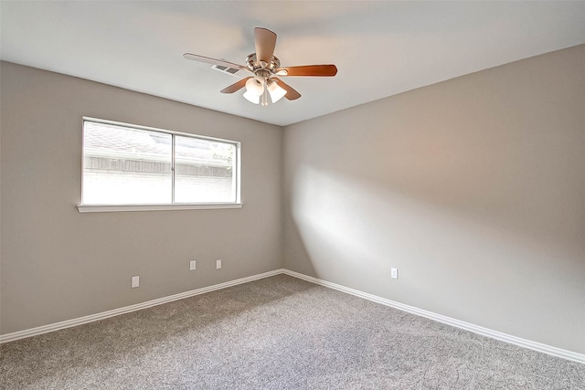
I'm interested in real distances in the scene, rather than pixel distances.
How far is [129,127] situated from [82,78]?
0.59 meters

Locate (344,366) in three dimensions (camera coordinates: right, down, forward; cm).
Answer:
(38, 127, 205)

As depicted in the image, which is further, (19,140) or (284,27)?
(19,140)

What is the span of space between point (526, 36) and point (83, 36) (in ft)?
10.6

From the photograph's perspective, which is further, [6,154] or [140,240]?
[140,240]

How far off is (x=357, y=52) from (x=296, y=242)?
2850mm

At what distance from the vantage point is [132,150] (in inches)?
122

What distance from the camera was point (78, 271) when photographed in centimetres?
271

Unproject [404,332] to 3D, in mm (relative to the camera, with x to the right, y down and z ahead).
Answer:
(1037, 1270, 2568)

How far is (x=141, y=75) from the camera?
2.67 metres

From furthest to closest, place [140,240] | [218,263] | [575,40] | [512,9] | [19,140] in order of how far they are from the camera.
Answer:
1. [218,263]
2. [140,240]
3. [19,140]
4. [575,40]
5. [512,9]

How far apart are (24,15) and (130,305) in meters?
2.67

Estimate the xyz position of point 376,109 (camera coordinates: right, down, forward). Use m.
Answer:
(1.01, -1.04, 3.34)

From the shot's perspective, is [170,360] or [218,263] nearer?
[170,360]

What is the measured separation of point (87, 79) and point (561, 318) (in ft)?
15.4

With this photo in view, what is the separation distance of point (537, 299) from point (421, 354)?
108 cm

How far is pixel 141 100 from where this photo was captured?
10.2 ft

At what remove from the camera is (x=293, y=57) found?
7.69 feet

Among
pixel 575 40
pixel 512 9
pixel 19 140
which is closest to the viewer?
pixel 512 9

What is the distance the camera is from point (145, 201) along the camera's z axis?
3213 mm

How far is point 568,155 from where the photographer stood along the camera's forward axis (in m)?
2.15

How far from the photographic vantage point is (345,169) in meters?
3.66

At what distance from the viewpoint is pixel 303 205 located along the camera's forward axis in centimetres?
422
